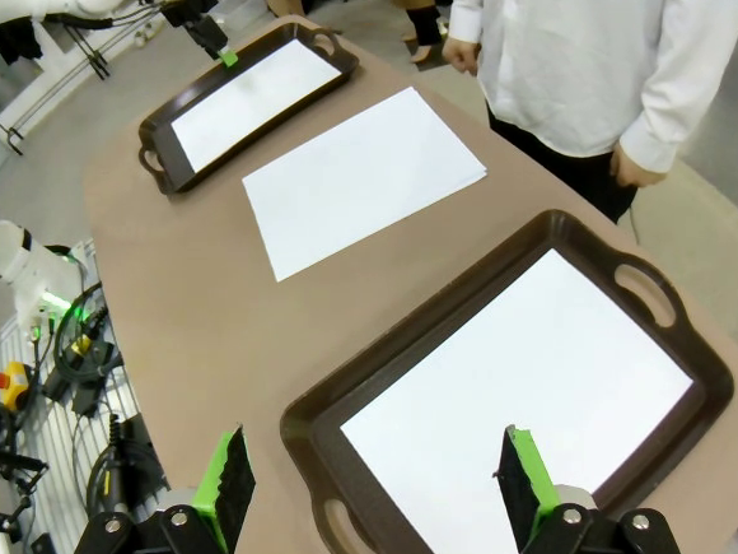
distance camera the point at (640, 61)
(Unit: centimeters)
roughly 49.4 centimeters
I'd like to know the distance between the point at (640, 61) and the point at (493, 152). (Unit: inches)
roughly 9.9 inches
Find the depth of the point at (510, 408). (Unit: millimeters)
roughly 412 millimeters
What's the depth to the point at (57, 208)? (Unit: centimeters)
roughly 246.4 centimeters
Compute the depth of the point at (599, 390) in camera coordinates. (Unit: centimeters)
roughly 39.4 centimeters
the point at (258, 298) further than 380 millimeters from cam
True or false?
true
